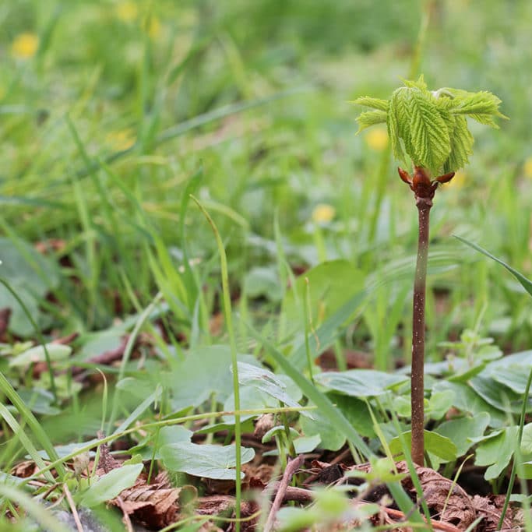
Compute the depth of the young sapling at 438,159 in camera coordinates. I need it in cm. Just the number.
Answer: 46.2
